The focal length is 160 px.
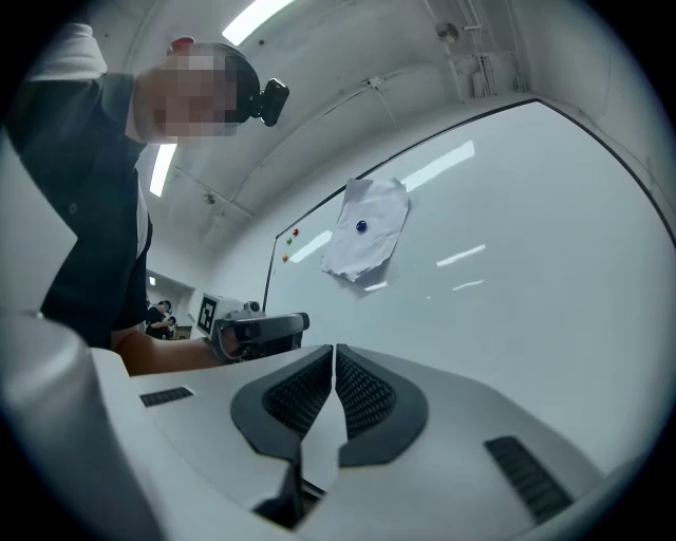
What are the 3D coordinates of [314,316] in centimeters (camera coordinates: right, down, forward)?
(-6.1, 13.0, 41.2)

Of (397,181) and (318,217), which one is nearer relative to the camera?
(397,181)

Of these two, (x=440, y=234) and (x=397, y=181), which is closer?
(x=440, y=234)

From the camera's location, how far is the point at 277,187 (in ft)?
6.300

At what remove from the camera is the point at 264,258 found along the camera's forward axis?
62.56 inches

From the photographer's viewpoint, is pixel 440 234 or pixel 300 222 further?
pixel 300 222

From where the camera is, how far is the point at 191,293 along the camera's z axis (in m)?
2.455

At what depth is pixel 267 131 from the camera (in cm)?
141.3

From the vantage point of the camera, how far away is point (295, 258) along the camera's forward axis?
575 mm

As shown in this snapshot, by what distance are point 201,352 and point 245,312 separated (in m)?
0.100

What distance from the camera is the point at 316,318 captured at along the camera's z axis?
15.90 inches

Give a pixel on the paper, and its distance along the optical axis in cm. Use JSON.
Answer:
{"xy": [368, 243], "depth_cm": 38.0}

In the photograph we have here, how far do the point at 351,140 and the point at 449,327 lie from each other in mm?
1901

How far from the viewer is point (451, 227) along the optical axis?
263 mm

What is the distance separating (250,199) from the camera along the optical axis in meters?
2.009

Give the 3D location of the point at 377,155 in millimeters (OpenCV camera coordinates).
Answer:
(353, -981, 1208)

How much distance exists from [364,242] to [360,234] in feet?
0.105

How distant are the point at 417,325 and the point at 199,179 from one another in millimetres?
2844
